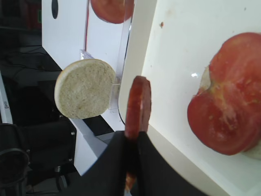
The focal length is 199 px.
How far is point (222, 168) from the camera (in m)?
0.180
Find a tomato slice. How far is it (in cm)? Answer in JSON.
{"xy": [228, 115], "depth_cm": 14.5}
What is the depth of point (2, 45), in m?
2.344
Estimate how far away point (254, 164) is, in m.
0.156
